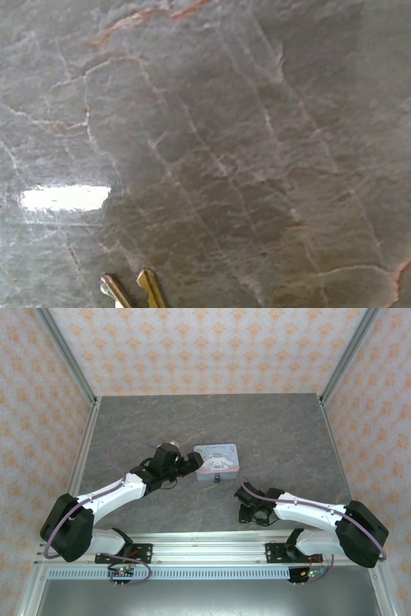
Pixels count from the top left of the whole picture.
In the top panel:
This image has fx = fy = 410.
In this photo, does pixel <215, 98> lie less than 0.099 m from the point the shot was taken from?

Yep.

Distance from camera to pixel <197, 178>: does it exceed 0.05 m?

Yep.

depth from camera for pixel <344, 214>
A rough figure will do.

0.08 m, roughly.

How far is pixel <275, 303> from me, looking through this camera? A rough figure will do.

0.09 m from the camera.

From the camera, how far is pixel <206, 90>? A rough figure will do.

The depth is 0.08 m.

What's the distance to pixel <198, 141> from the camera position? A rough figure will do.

Its depth is about 0.08 m.

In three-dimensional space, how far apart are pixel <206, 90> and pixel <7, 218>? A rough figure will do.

It's about 0.05 m.

